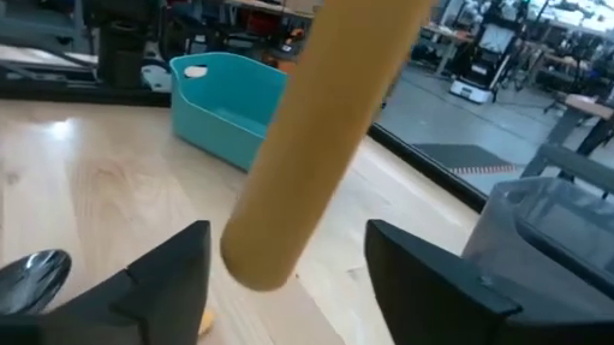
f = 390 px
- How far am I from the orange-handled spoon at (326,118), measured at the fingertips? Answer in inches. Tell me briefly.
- It's 1.8 in.
